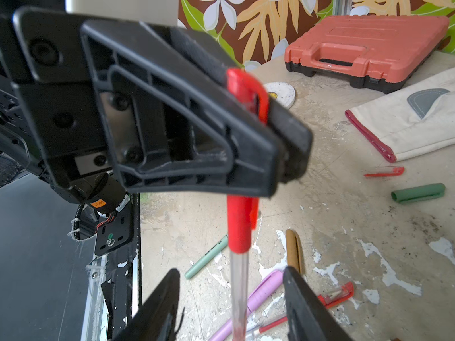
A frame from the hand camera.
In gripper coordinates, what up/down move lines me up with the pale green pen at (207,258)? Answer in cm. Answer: Down by 14.6 cm
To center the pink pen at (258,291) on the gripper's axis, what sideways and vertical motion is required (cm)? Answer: Right by 3.5 cm and down by 14.2 cm
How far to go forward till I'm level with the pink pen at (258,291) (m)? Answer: Approx. 0.086 m
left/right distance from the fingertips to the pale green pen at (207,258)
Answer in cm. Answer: Left by 3.4 cm
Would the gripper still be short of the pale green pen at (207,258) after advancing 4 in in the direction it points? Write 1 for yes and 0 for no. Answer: 1
